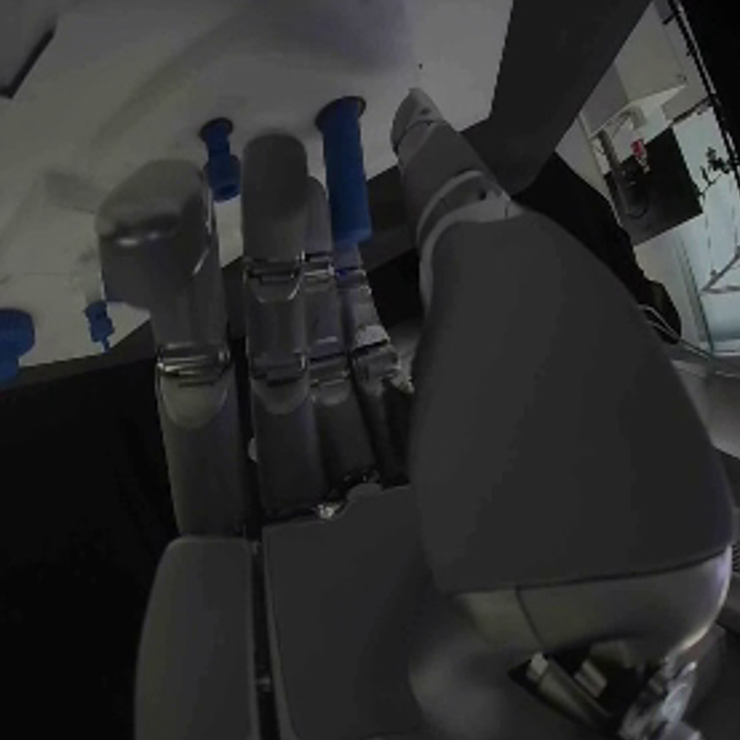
### How far back from the lens is the spot at [394, 30]? I need it in cm. Roughly is fine. Tell me briefly.
The distance from the camera to the spot at [394, 30] is 10 cm.

### How far back from the lens is the spot at [610, 25]? I need it in cm. Roughly is fine. Tell me briefly.
The distance from the camera to the spot at [610, 25] is 13 cm.

### How far back from the lens is the spot at [653, 46]? I need it in cm. Roughly is fine. Tell me briefly.
The distance from the camera to the spot at [653, 46] is 93 cm.

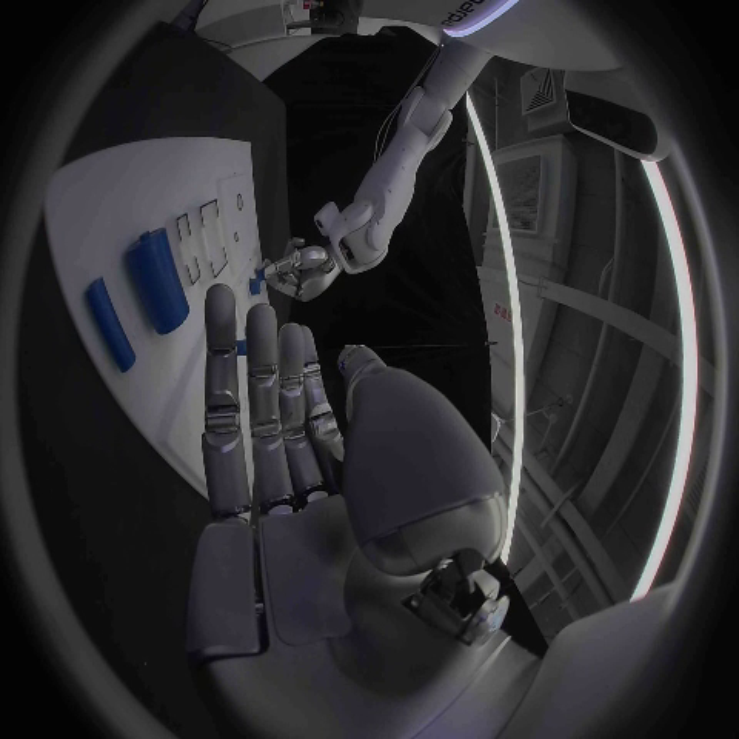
### How far back from the lens is the spot at [487, 233]? I need it in cm. Roughly is fine. Tell me briefly.
The distance from the camera to the spot at [487, 233] is 260 cm.

### How far back from the lens is the spot at [479, 171]? I need it in cm. Roughly is fine. Tell me briefly.
The distance from the camera to the spot at [479, 171] is 241 cm.

### How far back from the lens is the spot at [177, 413]? I need it in cm. Roughly is fine. Tell me briefly.
The distance from the camera to the spot at [177, 413] is 13 cm.

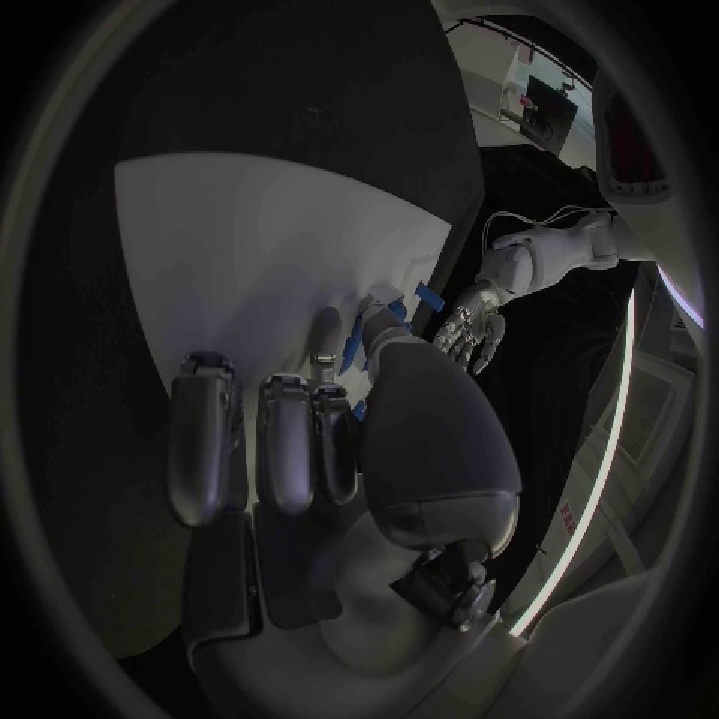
### How far back from the lens is the spot at [516, 276]? I need it in cm. Roughly is fine. Tell me briefly.
The distance from the camera to the spot at [516, 276] is 30 cm.

